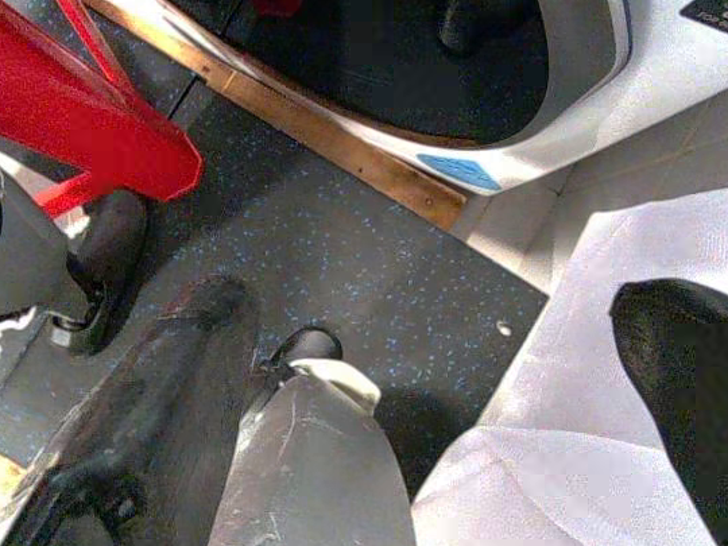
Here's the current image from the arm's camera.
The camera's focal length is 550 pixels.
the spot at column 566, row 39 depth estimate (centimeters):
24.0
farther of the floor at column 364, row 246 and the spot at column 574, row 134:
floor at column 364, row 246
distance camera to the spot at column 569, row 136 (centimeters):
39.7
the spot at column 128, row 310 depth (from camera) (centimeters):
62.5
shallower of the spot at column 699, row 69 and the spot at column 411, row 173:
spot at column 699, row 69
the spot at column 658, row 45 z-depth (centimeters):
24.9
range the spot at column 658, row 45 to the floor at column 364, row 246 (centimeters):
41.4
